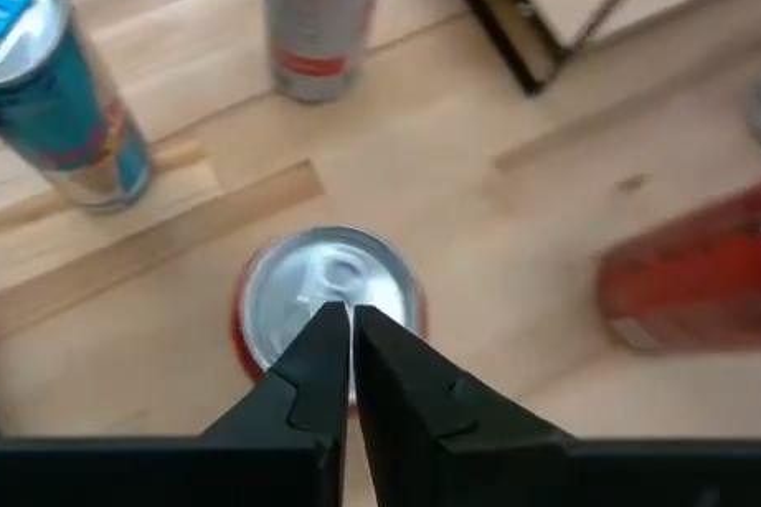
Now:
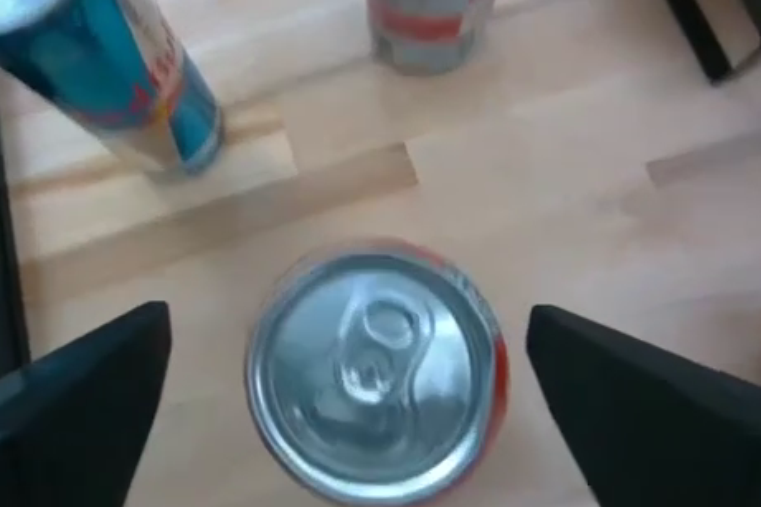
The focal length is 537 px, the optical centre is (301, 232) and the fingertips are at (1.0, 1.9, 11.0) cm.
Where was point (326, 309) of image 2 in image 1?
[292, 274]
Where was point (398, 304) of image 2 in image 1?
[344, 261]
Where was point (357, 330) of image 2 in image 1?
[317, 282]
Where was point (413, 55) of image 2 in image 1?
[309, 88]
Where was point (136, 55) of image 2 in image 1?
[92, 102]
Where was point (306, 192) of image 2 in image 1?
[233, 208]
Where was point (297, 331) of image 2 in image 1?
[275, 291]
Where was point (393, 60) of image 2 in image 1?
[293, 93]
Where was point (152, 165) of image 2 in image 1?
[92, 199]
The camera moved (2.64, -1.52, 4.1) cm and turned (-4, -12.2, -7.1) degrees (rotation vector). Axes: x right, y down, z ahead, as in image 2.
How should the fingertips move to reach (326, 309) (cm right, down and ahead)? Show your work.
Match in image 1: (292, 274)
Lens distortion: small
Corrected for the turn = (292, 274) rotated by (4, 12.2, 7.1) degrees = (404, 243)
Shift in x = 404 - 326 = 78 px
Pixels from centre = 404 - 301 = 103 px
Depth = (focal length · move right - pixels from centre · move ahead) / shift = (537 · 2.64 - 103 · 4.1) / 78 = (1417.68 - 422.3) / 78 = 995.38 / 78 = 12.8 cm
Right of the camera = (x - centre x) · depth / focal length = (326 - 301) · 12.8 / 537 = 0.6 cm
Down from the camera = (y - centre y) · depth / focal length = (309 - 232) · 12.8 / 537 = 1.8 cm
From the fingertips = (right, down, depth) - fingertips = (0.6, 1.8, 12.8) - (1.0, 1.9, 11.0) = (-0.4, -0.1, 1.8) cm
Between the fingers? no
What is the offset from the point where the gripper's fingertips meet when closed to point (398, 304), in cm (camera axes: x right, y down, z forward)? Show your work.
Match in image 1: (344, 261)
Lens distortion: small
Corrected for the turn = (344, 261) rotated by (4, 12.2, 7.1) degrees = (461, 236)
Shift in y = 236 - 304 = -68 px
Pixels from centre = 236 - 232 = 4 px
Depth = (focal length · move down - pixels from centre · move ahead) / shift = (537 · (-1.52) - 4 · 4.1) / (-68) = (-816.24 - 16.4) / (-68) = -832.64 / (-68) = 12.2 cm
Right of the camera = (x - centre x) · depth / focal length = (398 - 301) · 12.2 / 537 = 2.2 cm
Down from the camera = (y - centre y) · depth / focal length = (304 - 232) · 12.2 / 537 = 1.6 cm
From the fingertips = (right, down, depth) - fingertips = (2.2, 1.6, 12.2) - (1.0, 1.9, 11.0) = (1.2, -0.3, 1.2) cm
Between the fingers? maybe
